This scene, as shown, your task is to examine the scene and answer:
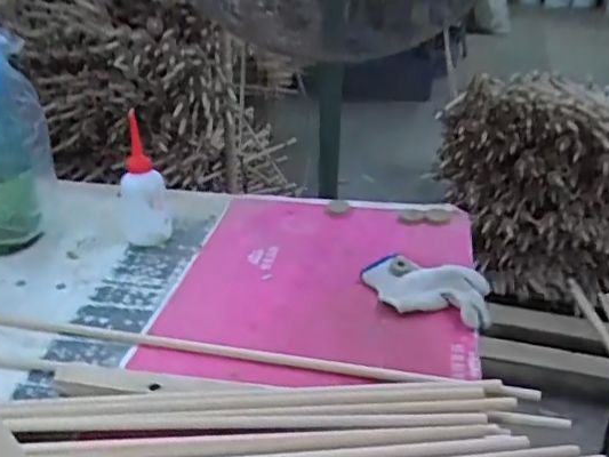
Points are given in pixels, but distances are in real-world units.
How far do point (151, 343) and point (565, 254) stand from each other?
1.257 m

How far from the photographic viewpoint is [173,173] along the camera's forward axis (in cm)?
146.7

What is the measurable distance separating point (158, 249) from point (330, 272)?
0.240 metres

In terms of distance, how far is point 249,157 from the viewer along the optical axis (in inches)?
81.54

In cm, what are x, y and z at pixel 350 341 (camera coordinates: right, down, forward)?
(4.8, 11.8, 67.9)

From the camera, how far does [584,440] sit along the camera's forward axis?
4.660 feet

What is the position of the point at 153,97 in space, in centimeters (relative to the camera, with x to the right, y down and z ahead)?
(-32.1, -27.8, 137.3)

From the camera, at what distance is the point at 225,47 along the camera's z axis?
161.0 cm

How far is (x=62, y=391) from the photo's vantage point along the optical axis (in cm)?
60.8

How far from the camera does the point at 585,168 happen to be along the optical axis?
155.6 cm

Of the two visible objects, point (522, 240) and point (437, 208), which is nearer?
point (437, 208)

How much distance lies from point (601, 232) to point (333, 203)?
0.921 m

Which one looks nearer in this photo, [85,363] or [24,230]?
[85,363]

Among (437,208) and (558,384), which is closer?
(437,208)

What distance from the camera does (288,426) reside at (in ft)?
1.787

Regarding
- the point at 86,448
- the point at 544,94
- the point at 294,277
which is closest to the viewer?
the point at 86,448

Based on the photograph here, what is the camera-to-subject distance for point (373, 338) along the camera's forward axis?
680 millimetres

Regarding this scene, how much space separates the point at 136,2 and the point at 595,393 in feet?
4.436

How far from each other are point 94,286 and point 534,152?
3.795 feet

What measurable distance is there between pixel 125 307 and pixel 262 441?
287 millimetres

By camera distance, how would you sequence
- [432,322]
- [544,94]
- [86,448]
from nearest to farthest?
[86,448], [432,322], [544,94]

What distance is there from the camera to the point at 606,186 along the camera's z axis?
5.094ft

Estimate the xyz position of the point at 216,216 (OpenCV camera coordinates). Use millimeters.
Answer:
(-128, -17, 942)
